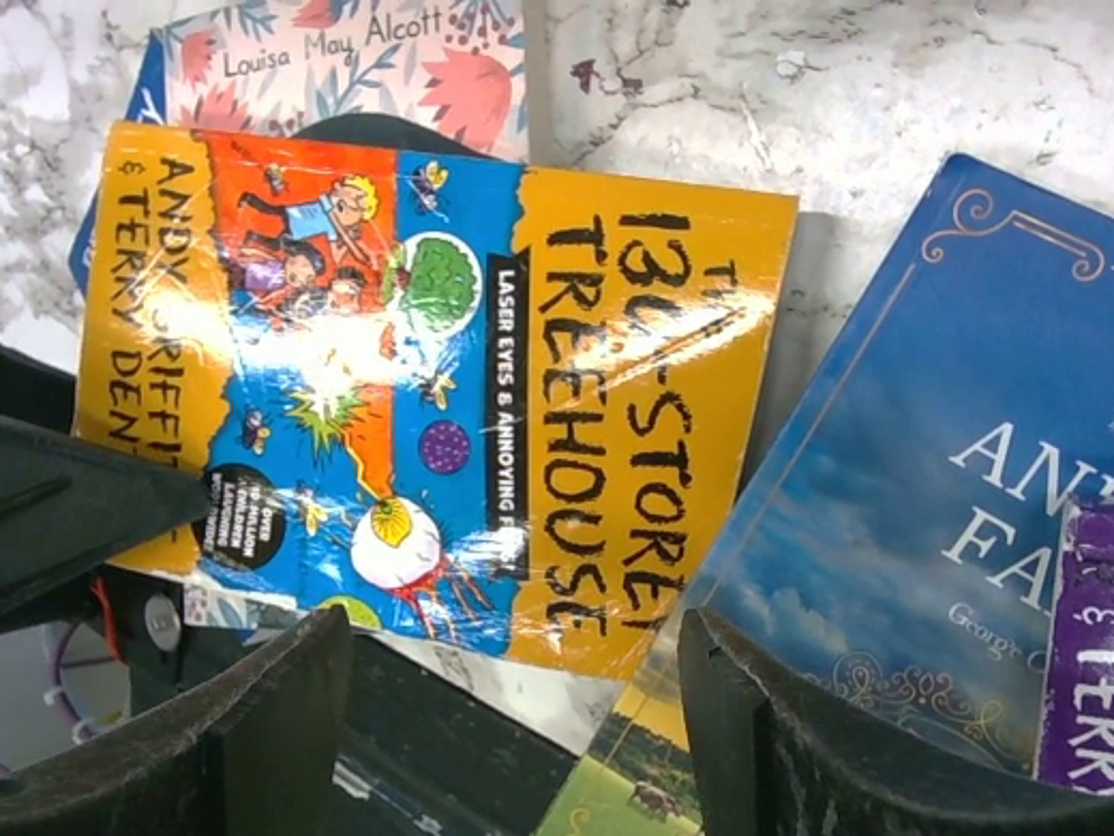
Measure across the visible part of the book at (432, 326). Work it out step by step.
Real span: about 12.7 cm
Edges: (395, 630), (453, 160)
Apparent span = sqrt((453 - 395)^2 + (630 - 160)^2) = 474 px
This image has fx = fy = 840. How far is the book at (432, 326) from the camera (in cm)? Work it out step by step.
Distance from the camera = focal length * real span / apparent span = 840 * 12.7 / 474 = 22.5 cm
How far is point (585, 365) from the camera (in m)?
0.21
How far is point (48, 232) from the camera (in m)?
0.43
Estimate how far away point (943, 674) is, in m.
0.20
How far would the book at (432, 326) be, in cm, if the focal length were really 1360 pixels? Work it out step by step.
Distance from the camera = focal length * real span / apparent span = 1360 * 12.7 / 474 = 36.4 cm
